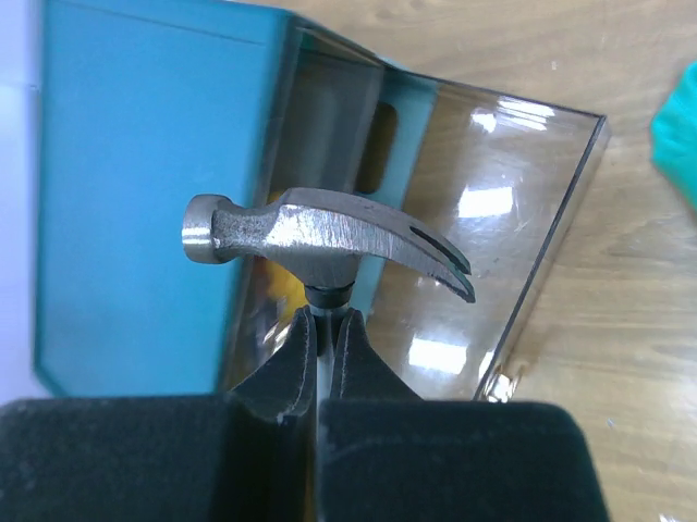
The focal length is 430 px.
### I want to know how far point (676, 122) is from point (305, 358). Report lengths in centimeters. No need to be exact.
24 centimeters

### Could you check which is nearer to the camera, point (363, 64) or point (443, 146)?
point (363, 64)

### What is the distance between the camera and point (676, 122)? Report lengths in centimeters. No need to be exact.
22 centimeters

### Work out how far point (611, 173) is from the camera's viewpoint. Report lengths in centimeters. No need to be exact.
25 centimeters

